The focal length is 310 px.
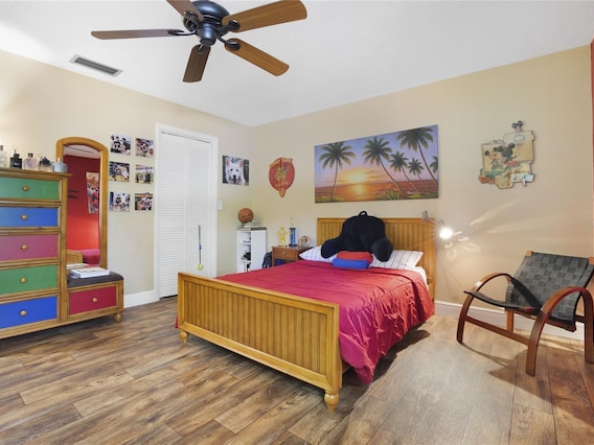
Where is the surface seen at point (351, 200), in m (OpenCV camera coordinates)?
(0.74, -0.30, 4.23)

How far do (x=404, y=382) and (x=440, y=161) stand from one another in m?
2.49

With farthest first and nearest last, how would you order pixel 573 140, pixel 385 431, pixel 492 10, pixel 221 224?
pixel 221 224
pixel 573 140
pixel 492 10
pixel 385 431

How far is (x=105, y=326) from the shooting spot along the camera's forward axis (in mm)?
3151

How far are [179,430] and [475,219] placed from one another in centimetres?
328

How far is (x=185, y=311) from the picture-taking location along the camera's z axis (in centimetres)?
284

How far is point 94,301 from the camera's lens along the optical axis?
10.1ft

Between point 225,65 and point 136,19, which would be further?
point 225,65

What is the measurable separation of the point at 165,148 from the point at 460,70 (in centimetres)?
369

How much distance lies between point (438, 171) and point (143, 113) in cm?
368

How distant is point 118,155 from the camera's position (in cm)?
372

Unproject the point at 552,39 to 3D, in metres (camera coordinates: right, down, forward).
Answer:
(2.25, -1.62, 2.79)

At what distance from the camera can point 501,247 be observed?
10.6ft

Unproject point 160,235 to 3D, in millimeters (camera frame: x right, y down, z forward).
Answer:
(-1848, 177, 4173)

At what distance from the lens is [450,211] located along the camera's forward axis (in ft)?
11.6

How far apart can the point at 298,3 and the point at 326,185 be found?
284 cm

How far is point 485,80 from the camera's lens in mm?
3331

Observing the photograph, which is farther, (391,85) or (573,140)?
(391,85)

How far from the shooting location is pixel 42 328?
108 inches

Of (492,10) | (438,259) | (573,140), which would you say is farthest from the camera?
(438,259)

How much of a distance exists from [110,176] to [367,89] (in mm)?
3266

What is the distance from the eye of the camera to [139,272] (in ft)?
12.9
